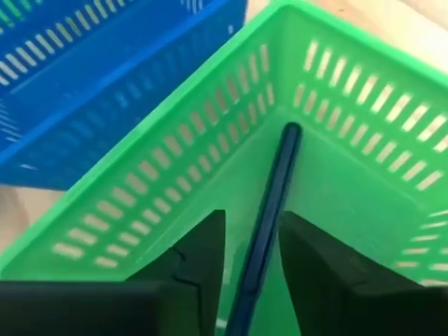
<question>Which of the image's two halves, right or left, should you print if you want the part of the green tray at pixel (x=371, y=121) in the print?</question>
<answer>right</answer>
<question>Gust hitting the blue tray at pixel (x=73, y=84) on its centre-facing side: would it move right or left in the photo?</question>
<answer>left</answer>
